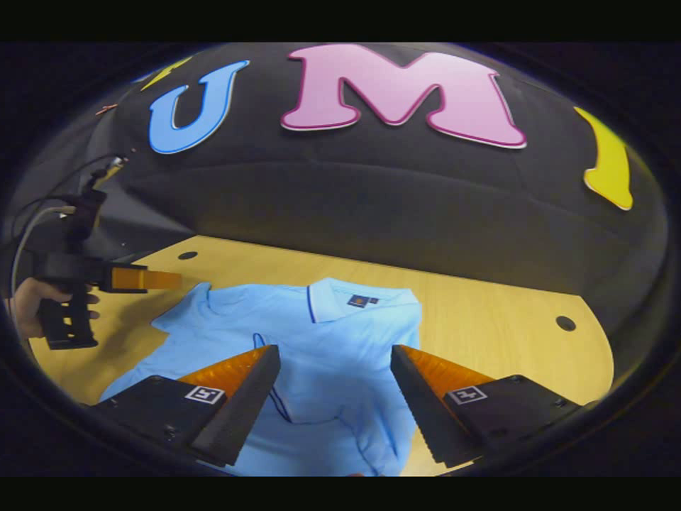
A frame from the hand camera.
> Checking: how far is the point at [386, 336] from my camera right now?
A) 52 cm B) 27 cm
B)
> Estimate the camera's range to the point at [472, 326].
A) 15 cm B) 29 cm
B)
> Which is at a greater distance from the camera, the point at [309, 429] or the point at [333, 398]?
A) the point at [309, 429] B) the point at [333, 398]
B)
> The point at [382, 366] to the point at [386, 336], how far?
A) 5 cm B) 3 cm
A)
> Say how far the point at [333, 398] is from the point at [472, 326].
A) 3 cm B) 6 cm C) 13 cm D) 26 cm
D)
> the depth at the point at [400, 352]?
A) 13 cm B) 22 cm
A)
